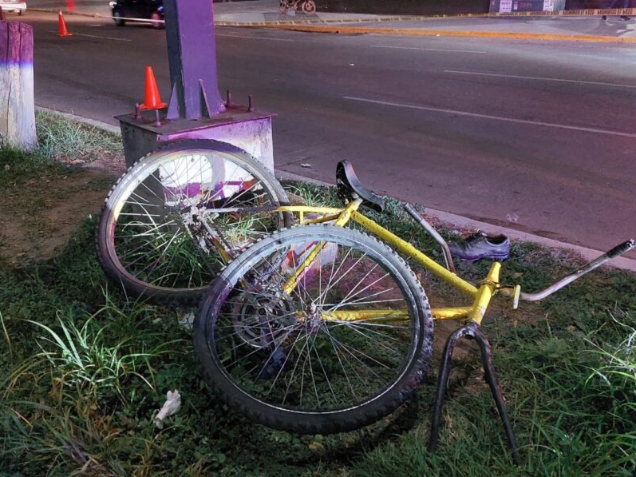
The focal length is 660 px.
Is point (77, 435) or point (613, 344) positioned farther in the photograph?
point (613, 344)

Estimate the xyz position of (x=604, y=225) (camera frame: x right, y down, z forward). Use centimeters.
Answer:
(227, -10, 533)

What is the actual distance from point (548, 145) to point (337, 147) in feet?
8.02

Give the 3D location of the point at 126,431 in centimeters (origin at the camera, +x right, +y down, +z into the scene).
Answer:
(-82, 82, 279)

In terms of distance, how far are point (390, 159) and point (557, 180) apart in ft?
5.75

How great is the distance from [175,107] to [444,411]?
2.92m

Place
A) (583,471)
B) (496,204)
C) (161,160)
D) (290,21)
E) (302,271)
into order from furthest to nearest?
(290,21) > (496,204) > (161,160) > (302,271) > (583,471)

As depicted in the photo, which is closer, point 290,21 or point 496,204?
point 496,204

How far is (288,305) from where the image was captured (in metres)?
2.94

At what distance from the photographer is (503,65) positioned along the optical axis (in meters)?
14.1

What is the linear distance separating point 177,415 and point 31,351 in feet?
3.17

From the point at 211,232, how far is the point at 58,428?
3.86 ft

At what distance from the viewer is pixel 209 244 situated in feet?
11.6

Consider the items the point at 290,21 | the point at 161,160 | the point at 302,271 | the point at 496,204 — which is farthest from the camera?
the point at 290,21

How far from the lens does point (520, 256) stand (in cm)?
448

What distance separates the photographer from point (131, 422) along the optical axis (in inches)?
110

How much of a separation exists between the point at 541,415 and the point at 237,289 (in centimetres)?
142

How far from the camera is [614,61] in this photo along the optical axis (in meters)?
14.4

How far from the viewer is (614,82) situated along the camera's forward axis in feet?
38.6

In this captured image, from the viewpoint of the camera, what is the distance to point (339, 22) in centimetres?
2457

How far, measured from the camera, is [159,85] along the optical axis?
12.0 metres

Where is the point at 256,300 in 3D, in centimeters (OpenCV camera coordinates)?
(-27, 27, 289)

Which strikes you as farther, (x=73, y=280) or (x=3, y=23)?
(x=3, y=23)
